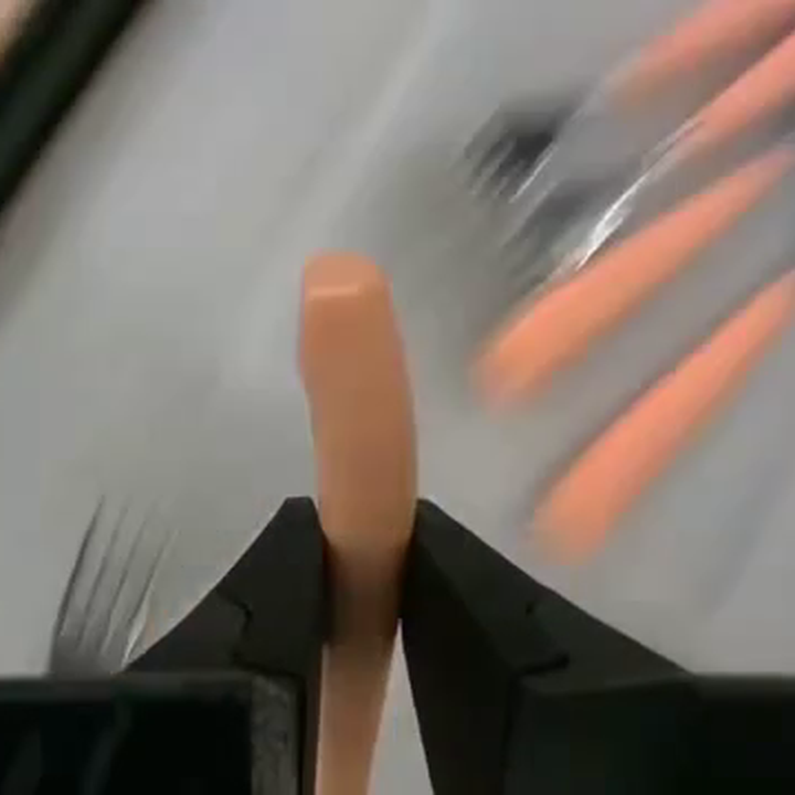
- the orange handle seen at (632, 451) real-world length (inches): 4
